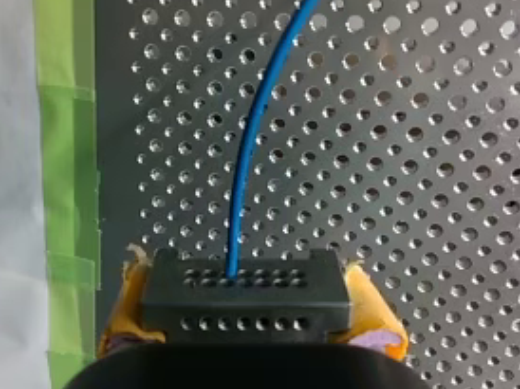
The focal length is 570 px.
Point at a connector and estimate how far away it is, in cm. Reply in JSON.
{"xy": [245, 308], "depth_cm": 11.8}
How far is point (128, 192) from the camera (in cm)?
39.0
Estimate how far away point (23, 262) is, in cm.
43.8
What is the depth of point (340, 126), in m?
0.345
